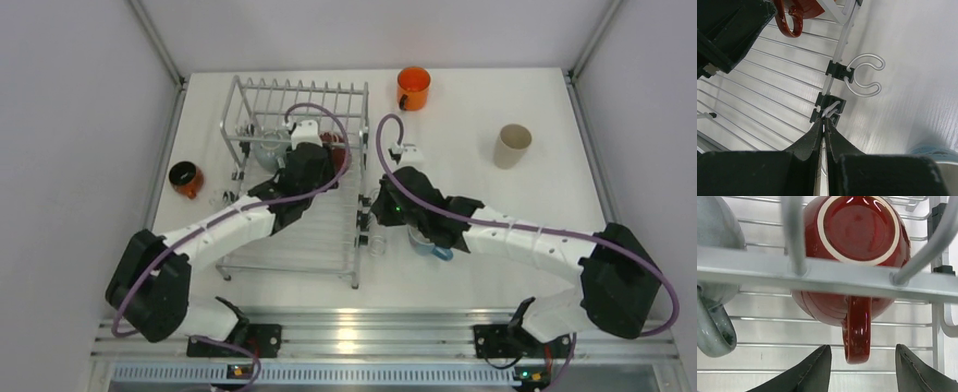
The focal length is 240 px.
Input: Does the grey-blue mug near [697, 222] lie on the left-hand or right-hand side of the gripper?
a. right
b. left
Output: b.
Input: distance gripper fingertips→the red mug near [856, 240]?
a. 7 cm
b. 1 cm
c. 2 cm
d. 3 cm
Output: a.
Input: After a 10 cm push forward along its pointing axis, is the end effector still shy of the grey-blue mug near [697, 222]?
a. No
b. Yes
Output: a.
